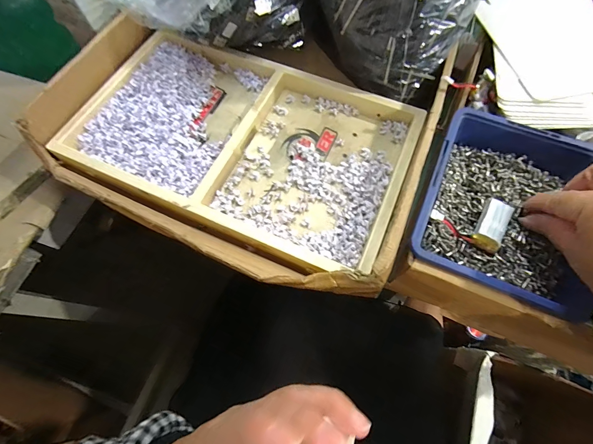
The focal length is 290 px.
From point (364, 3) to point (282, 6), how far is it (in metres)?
0.09

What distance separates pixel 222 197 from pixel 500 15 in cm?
33.9

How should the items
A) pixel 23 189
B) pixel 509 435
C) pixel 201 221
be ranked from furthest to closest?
1. pixel 509 435
2. pixel 23 189
3. pixel 201 221

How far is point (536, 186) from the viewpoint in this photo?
24.1cm

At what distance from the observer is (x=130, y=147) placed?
28.4cm

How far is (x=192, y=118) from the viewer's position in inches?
12.23

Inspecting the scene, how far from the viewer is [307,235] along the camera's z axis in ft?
0.85

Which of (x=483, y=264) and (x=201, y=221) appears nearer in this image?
(x=483, y=264)

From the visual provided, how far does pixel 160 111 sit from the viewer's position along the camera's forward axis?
30.2 cm

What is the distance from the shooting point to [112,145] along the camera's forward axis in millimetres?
288

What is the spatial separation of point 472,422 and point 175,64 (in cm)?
74.2

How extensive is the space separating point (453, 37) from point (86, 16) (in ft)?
1.17

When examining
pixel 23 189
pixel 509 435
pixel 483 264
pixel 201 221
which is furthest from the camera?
pixel 509 435

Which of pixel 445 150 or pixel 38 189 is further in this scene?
pixel 38 189

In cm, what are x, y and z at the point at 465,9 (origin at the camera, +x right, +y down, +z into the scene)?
(14.9, -18.7, 25.3)

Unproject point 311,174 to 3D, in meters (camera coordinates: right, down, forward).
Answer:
(0.015, -0.047, 0.282)

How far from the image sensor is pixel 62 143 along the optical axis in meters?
0.28

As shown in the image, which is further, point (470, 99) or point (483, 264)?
point (470, 99)

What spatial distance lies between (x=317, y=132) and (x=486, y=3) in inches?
8.85

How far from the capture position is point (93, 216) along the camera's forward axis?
3.335 feet

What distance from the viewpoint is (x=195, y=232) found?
258 mm

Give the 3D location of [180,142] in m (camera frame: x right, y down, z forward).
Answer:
(-0.119, -0.082, 0.295)

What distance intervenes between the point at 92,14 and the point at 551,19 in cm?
45.9
